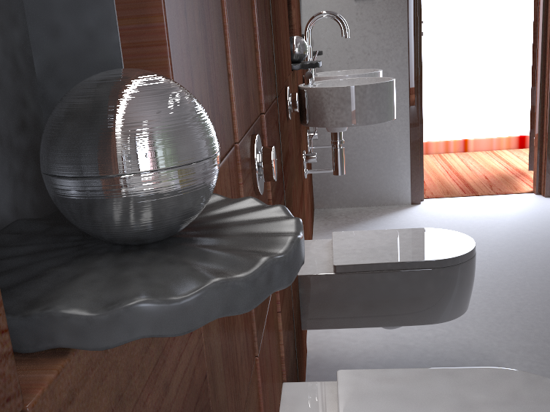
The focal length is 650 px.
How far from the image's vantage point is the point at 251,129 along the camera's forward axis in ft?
3.32

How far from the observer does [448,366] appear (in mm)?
1595

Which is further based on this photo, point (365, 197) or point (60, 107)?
point (365, 197)

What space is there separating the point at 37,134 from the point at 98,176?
9.4 inches

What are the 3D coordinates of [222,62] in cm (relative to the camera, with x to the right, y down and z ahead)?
(-6, -18, 80)

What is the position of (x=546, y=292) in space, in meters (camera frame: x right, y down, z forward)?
(0.64, 0.21, 1.53)

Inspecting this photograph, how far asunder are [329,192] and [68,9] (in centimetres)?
103

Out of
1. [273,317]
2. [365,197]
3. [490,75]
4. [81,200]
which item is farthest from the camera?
[365,197]

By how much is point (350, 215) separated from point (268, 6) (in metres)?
0.50

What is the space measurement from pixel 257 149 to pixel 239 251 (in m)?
0.66

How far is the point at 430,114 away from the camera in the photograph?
144 cm

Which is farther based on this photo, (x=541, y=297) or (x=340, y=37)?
(x=541, y=297)

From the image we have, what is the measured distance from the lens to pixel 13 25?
51cm

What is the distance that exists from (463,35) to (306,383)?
0.80 meters

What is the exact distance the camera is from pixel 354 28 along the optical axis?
141 centimetres

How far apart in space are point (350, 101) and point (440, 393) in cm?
65

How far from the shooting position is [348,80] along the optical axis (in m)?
1.43

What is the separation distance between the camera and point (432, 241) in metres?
1.51

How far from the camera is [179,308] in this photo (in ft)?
0.99

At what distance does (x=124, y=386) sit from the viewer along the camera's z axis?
1.22ft

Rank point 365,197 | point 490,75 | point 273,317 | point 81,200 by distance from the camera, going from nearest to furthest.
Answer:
point 81,200, point 273,317, point 490,75, point 365,197

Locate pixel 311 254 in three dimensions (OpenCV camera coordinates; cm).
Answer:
(9, 12, 155)
